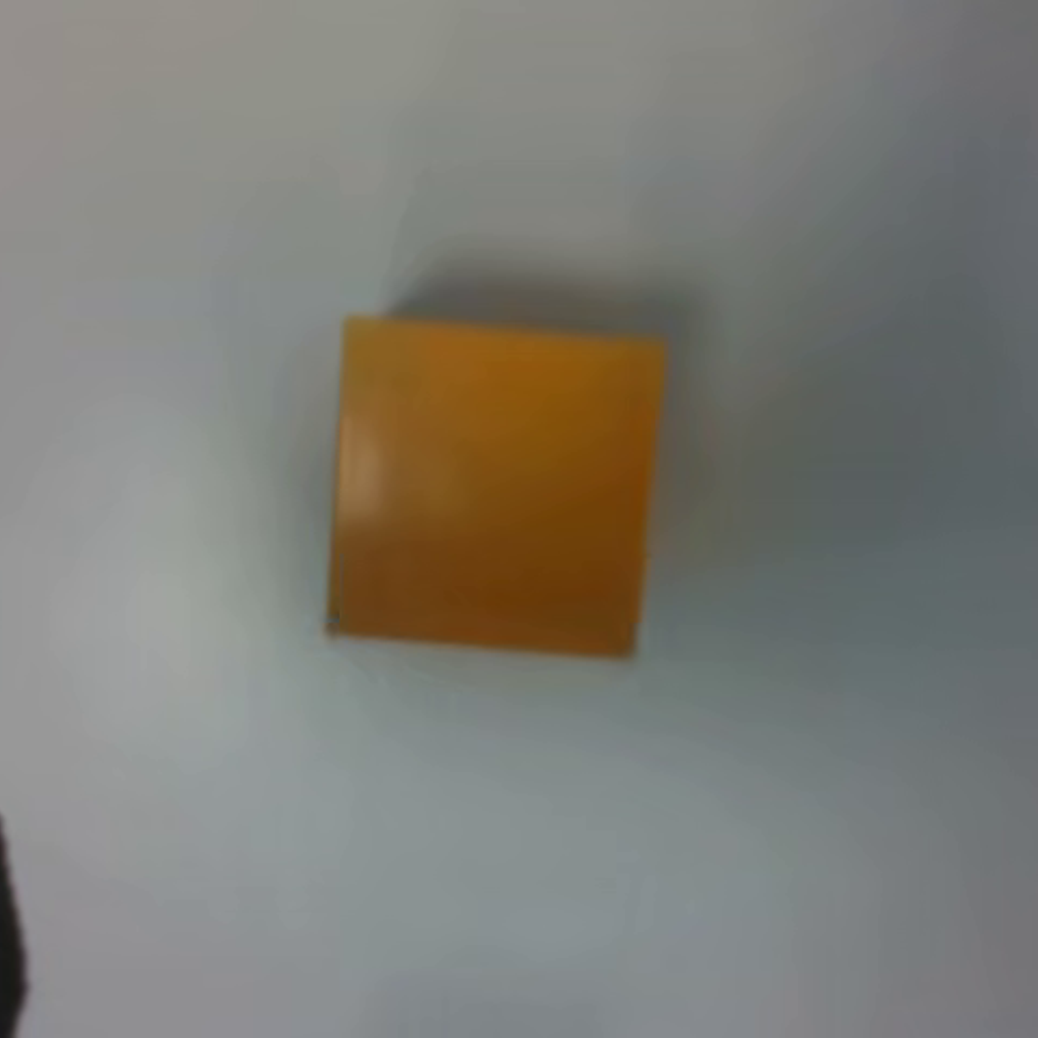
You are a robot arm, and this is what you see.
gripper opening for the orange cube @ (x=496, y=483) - 3.8 cm.
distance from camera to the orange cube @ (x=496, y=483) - 15.9 cm.
